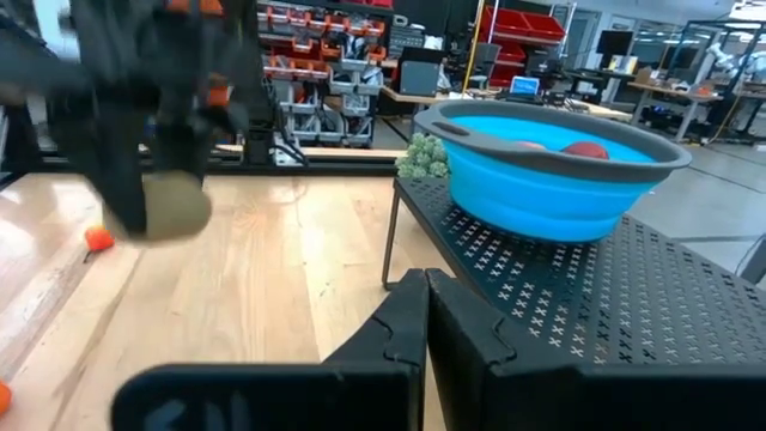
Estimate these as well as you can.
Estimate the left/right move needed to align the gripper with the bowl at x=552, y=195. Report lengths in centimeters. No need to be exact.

10 cm to the right

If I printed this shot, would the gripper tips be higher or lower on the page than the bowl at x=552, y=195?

lower

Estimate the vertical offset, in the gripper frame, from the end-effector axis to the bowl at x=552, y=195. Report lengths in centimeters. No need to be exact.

2 cm down

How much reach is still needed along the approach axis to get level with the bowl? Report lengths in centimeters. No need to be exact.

15 cm

